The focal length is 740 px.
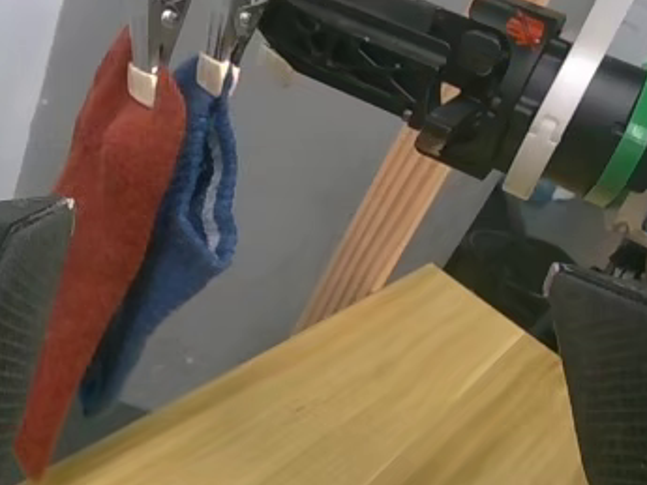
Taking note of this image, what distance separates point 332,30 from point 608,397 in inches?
7.07

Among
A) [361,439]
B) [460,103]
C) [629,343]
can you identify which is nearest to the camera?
[629,343]

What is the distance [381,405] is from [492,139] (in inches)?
11.26

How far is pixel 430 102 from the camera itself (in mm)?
248

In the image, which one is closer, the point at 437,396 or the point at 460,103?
the point at 460,103

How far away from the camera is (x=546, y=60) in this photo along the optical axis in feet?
0.803

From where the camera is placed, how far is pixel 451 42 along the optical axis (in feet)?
0.802

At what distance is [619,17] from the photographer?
23.4 centimetres

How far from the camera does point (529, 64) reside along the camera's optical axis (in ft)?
0.799

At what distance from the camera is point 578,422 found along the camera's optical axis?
0.102 m

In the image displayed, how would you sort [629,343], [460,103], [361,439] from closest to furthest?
[629,343], [460,103], [361,439]

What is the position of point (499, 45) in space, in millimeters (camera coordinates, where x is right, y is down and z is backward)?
(56, -63, -240)

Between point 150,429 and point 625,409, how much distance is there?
352 millimetres

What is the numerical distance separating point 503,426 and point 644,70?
0.325 m

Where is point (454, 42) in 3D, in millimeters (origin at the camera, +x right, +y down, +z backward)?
(42, -66, -244)

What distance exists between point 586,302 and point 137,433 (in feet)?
1.116

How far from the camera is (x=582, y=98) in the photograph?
241 mm

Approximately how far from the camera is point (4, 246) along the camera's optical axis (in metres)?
0.075

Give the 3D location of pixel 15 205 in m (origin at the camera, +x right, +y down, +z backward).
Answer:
(-0.039, -0.005, -0.090)

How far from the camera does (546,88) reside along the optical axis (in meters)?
0.243

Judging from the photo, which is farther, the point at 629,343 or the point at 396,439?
the point at 396,439

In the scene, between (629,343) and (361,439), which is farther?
(361,439)

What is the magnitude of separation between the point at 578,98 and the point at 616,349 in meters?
0.165
